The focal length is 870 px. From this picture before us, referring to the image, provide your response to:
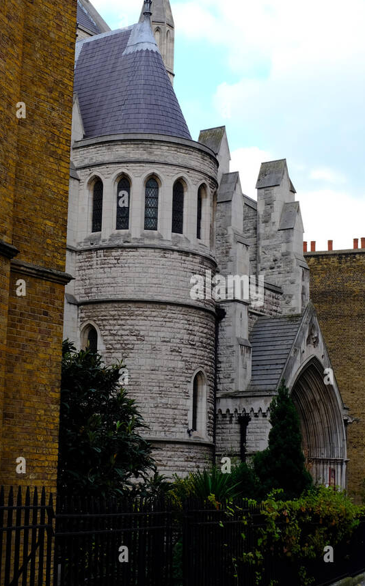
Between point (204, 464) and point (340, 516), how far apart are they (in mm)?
7791

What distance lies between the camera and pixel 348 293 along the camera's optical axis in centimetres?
3993

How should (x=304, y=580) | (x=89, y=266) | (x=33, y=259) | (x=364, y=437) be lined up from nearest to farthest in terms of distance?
1. (x=33, y=259)
2. (x=304, y=580)
3. (x=89, y=266)
4. (x=364, y=437)

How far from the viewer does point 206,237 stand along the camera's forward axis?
24746 millimetres

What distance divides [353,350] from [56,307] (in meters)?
30.3

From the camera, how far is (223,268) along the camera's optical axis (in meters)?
27.3

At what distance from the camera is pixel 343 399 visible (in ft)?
128

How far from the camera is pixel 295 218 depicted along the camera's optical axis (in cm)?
3120

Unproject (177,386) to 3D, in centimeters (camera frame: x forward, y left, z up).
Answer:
(2300, 13, -247)

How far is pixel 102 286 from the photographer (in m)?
23.6

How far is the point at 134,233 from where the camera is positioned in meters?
23.6

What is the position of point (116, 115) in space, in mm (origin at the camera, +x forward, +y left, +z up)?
(25049, 1865, 5053)

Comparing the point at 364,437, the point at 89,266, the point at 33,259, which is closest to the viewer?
the point at 33,259

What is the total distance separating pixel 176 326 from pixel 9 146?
14.1 metres

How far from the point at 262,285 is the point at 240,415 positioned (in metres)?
5.99

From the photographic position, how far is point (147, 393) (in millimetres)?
22598

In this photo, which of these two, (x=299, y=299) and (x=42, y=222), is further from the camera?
(x=299, y=299)

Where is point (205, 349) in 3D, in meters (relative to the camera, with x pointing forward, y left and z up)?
(24.20, -0.64, -1.57)

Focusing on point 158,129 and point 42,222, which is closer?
point 42,222

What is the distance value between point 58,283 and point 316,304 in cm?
3112

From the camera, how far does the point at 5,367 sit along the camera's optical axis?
9511 millimetres

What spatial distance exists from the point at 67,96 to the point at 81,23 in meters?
24.2

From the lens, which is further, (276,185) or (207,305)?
(276,185)
